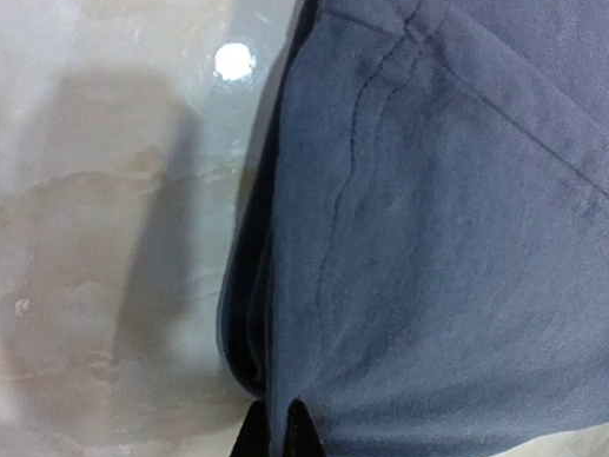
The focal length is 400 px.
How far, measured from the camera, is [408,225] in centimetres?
9.9

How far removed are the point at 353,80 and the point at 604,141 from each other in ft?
0.356

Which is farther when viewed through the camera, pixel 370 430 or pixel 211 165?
pixel 370 430

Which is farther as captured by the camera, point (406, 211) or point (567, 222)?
point (567, 222)

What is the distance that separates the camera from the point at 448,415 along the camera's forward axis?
0.122 meters

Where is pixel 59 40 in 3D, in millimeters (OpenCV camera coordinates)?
(-49, -38, 64)

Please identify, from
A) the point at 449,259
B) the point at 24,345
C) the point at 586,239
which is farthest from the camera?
the point at 586,239

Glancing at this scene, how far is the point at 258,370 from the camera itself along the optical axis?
3.78 inches

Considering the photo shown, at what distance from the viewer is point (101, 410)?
0.289 feet

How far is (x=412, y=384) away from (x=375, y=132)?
75 millimetres

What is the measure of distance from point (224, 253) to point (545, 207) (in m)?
0.101

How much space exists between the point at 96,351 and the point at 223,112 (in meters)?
0.063

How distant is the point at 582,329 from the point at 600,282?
2.1 centimetres

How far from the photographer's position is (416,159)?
9.5 centimetres

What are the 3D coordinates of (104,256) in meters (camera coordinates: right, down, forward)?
(-0.043, 0.006, 0.079)

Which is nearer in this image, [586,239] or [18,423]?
[18,423]

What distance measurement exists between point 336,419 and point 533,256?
0.081 m

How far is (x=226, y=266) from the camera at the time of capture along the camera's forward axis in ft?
0.289

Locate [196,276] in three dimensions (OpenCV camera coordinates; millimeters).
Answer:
(-24, 11, 87)

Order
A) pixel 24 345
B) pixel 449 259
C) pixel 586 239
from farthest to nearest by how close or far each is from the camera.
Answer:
pixel 586 239, pixel 449 259, pixel 24 345

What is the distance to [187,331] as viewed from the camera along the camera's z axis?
0.090 m

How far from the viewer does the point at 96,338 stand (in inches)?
3.26

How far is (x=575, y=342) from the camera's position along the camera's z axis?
143 mm
